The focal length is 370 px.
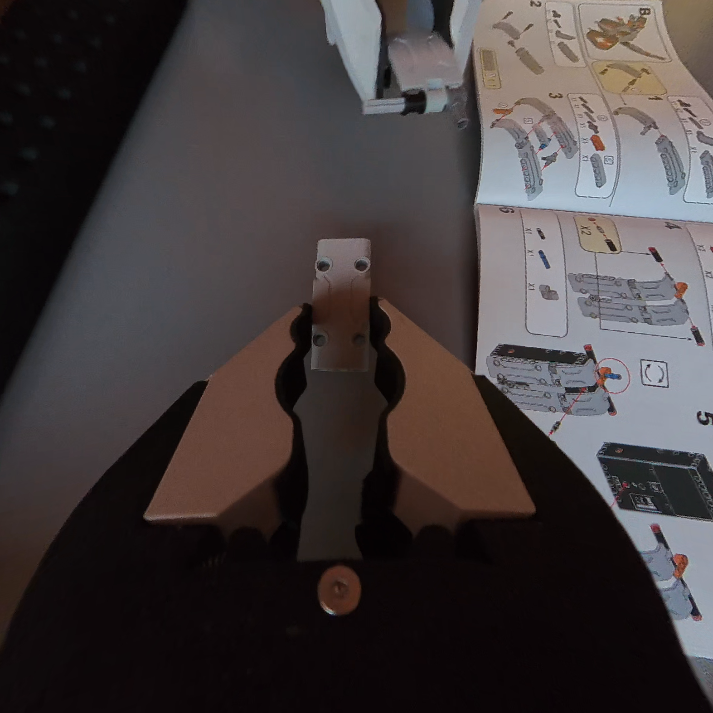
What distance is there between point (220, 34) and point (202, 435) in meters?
0.284

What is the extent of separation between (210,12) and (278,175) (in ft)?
0.503

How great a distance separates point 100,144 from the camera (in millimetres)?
191

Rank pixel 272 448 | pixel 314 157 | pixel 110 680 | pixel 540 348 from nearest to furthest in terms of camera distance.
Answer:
pixel 110 680 < pixel 272 448 < pixel 540 348 < pixel 314 157

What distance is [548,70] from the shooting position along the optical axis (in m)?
0.213

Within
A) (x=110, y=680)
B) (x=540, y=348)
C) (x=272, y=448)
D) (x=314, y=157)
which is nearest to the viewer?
(x=110, y=680)

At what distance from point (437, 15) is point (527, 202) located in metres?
0.093

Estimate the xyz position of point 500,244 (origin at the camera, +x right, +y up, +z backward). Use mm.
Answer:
(69, 54, -176)

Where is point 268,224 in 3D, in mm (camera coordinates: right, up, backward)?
(-47, 70, -188)

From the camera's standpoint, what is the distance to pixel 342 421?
16.0 centimetres

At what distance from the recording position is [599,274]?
0.173 m

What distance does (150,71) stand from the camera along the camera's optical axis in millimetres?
215

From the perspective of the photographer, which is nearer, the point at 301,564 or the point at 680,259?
the point at 301,564

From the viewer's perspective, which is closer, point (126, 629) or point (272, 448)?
point (126, 629)

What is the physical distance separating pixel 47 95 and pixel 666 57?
362 millimetres

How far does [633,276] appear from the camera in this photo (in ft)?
0.566

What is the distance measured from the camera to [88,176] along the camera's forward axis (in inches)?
7.32

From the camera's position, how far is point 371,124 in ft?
0.685

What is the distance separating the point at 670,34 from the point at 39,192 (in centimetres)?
38.4

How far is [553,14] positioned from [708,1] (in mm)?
106

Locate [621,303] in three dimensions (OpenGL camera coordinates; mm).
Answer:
(121, 24, -170)

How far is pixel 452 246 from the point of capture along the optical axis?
0.185 metres

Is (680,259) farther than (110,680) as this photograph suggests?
Yes
